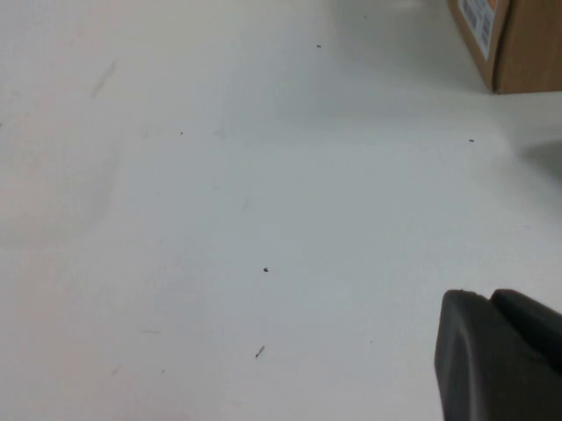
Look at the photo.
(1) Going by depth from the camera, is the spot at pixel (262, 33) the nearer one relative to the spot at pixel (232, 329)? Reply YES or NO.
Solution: NO
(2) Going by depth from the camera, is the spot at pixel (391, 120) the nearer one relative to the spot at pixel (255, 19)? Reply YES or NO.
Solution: YES
